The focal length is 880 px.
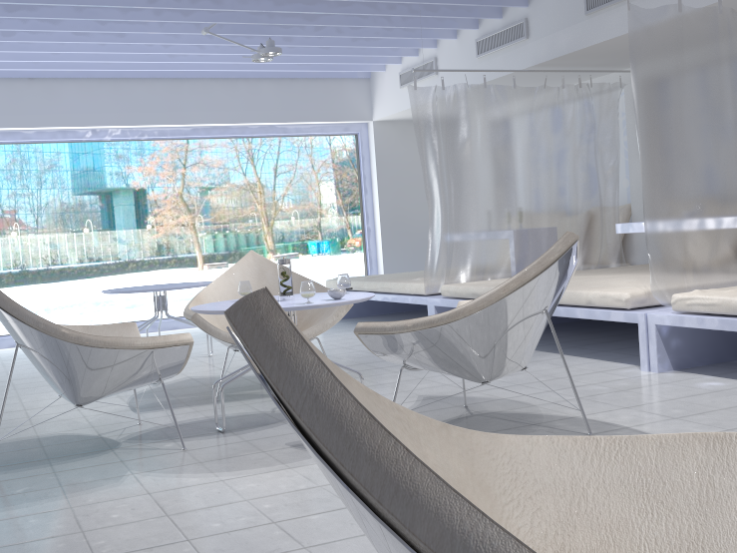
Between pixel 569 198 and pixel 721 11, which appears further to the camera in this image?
pixel 569 198

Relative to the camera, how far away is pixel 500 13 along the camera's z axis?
717cm

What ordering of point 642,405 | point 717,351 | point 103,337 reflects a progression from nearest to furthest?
point 103,337 → point 642,405 → point 717,351

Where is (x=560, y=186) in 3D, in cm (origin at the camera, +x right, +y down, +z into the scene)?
(150, -71, 700)

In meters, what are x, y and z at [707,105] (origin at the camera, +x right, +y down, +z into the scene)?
(1.78, -0.90, 4.74)

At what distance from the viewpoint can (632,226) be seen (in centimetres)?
573

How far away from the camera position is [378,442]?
0.68 metres

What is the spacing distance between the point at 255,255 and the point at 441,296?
183cm

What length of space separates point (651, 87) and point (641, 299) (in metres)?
1.09

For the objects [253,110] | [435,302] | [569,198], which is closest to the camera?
[435,302]

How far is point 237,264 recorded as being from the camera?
5.17 metres

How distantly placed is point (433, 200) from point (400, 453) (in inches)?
236

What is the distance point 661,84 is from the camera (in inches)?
180

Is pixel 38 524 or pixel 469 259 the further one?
pixel 469 259

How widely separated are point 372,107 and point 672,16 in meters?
5.07

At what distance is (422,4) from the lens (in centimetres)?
686

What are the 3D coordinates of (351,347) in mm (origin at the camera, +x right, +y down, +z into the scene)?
(-123, 511, 6341)

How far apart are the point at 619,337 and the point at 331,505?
3715mm

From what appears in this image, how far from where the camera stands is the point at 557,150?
7.00m

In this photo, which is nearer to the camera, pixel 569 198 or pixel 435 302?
pixel 435 302

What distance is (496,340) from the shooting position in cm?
326

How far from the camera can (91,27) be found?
646 centimetres

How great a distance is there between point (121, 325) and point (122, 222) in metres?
6.25
